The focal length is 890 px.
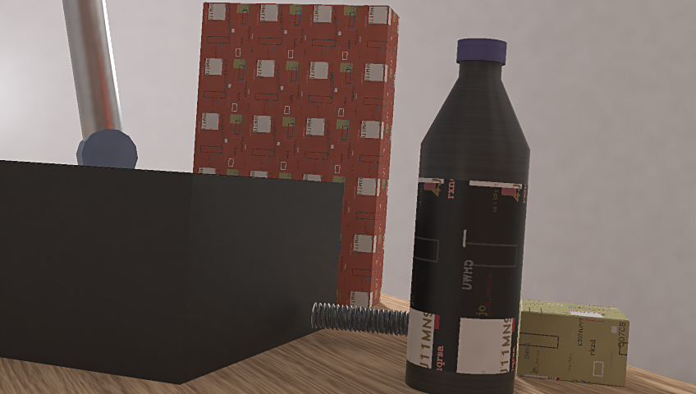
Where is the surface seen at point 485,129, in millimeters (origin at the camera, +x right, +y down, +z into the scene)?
(80, -39, 519)

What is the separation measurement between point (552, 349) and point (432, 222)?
5.27 inches

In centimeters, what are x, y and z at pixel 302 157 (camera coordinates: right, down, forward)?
(-4.5, -3.9, 87.4)

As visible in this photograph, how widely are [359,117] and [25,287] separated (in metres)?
0.40

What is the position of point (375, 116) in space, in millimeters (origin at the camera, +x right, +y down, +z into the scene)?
(26, -77, 857)

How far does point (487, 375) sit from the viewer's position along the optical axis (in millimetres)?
519

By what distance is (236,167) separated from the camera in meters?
0.89

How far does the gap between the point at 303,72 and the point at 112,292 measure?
40.6cm

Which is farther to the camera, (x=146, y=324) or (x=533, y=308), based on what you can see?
(x=533, y=308)

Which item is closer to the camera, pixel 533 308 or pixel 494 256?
pixel 494 256

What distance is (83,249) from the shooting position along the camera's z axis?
0.53m

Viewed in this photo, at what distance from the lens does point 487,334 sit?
51.8 centimetres

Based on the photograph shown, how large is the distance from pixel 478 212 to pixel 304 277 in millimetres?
204

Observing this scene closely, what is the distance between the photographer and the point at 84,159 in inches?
41.30

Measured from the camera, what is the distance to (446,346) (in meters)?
0.52

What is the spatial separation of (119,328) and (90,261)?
43 millimetres

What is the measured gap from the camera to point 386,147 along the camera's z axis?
88.9 cm

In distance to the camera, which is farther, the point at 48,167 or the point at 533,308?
the point at 533,308

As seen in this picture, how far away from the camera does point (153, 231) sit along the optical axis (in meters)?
0.51

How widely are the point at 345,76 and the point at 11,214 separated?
40.0cm

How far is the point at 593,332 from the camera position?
58.0 cm
